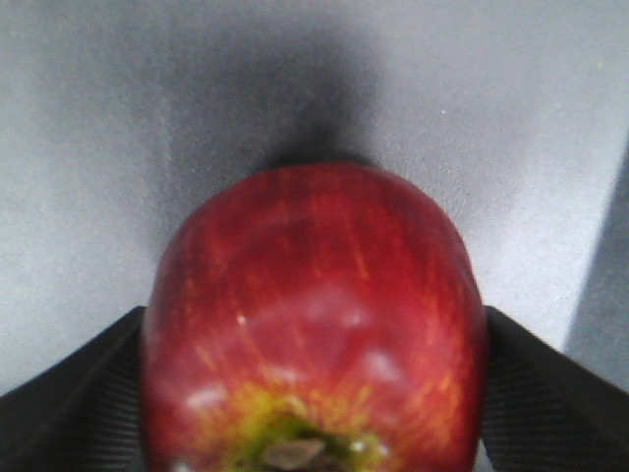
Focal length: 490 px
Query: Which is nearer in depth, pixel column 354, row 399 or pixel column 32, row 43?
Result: pixel column 354, row 399
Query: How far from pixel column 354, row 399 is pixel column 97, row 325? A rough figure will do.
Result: 0.11 m
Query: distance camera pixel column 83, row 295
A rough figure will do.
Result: 0.15 m
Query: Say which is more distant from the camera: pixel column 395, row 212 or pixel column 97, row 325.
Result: pixel column 97, row 325
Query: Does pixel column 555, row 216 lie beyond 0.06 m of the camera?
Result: yes
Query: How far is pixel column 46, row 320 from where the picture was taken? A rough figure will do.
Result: 0.16 m
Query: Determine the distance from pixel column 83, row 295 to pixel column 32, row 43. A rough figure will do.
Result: 0.07 m
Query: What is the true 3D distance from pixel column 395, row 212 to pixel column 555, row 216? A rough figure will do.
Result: 0.08 m
